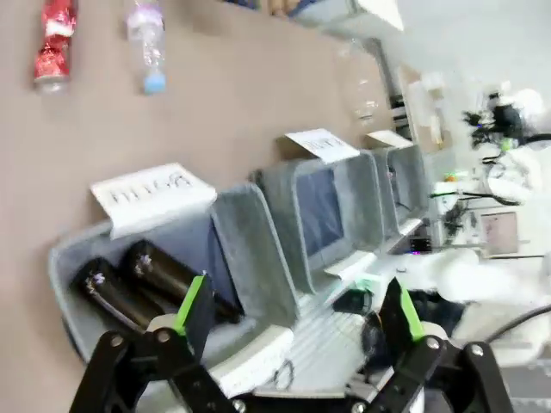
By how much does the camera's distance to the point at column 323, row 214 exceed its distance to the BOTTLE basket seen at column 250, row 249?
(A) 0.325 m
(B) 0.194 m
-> (B)
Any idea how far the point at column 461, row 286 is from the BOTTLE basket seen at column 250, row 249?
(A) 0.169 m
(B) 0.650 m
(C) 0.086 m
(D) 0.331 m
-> (B)
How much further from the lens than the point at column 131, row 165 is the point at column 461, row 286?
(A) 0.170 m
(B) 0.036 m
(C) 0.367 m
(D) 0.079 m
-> (C)
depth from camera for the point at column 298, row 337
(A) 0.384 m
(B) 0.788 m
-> (B)
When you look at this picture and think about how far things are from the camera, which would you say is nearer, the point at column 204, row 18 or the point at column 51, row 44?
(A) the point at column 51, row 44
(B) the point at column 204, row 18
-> (A)
